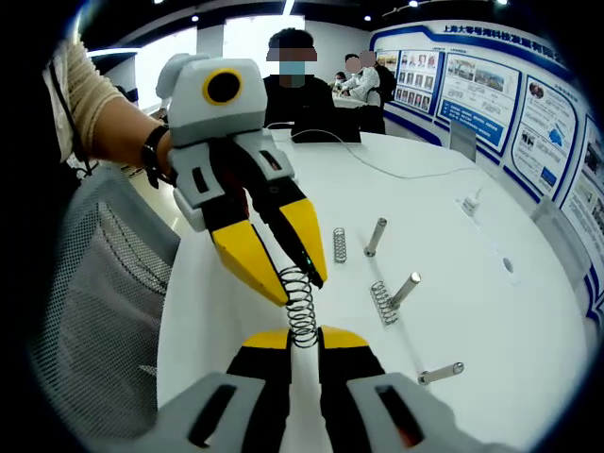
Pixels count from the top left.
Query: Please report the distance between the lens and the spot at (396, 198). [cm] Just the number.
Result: 36.5
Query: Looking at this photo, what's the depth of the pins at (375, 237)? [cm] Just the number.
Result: 23.4
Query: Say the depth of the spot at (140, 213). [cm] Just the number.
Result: 19.5
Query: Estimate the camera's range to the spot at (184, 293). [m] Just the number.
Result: 0.198
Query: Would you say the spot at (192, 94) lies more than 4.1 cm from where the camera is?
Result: yes
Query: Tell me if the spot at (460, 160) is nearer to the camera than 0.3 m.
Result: no
